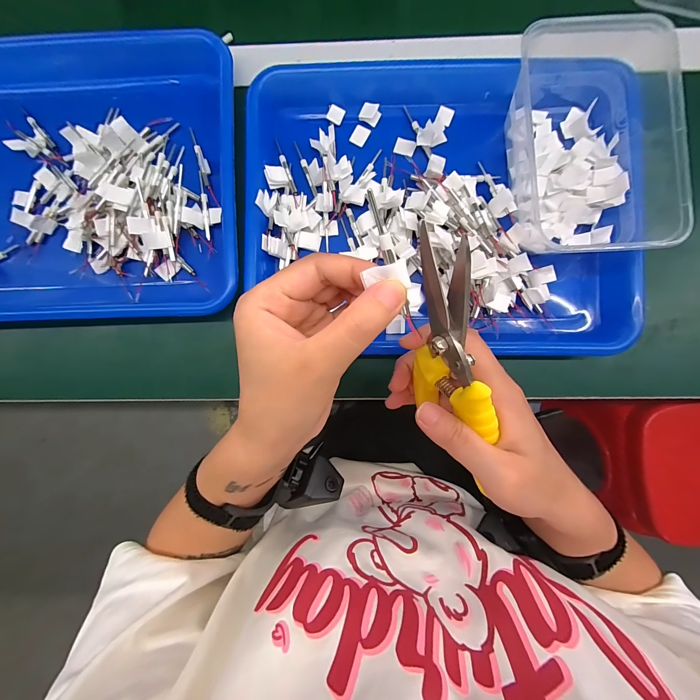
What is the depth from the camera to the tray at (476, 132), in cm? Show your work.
Edge pixels: (244, 253), (642, 253)
Physical size across the view ≈ 34.0 cm
Apparent size = 642 - 244 = 398 px
Focal length ≈ 310 px
Distance = focal length · physical size / apparent size = 310 · 34.0 / 398 = 26.5 cm
